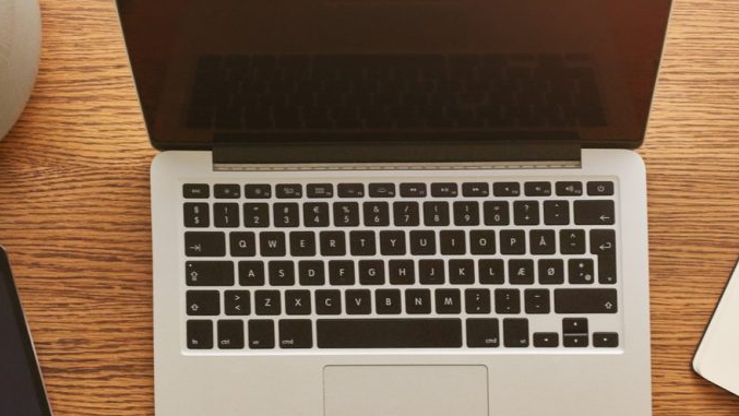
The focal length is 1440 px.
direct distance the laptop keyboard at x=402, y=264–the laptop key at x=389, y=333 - 4.4 centimeters
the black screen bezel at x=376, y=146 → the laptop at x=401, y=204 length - 3.9 centimeters
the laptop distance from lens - 89.4 centimeters
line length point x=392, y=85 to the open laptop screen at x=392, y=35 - 4.0 centimeters
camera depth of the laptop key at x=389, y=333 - 89.1 centimeters
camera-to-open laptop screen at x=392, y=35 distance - 83.3 centimeters
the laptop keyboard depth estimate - 89.2 centimeters
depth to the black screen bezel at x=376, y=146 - 89.3 centimeters
